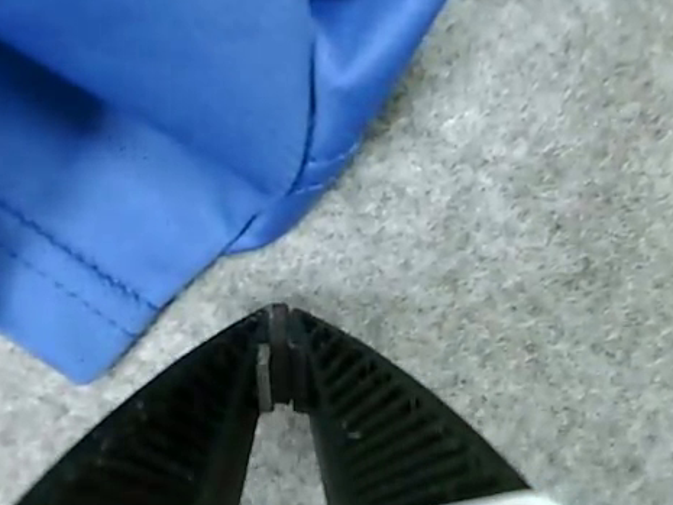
Prompt: Please tell me the depth of the spot at (288, 486) as seen from the camera.
Response: Maybe 135 mm.

Prompt: i need the depth for the blue shirt at (89, 68)
Response: About 78 mm from the camera.

Prompt: please estimate depth for the spot at (656, 220)
Response: Around 133 mm.

Prompt: What's the z-distance of the spot at (366, 162) from the camera?
Response: Close to 121 mm.

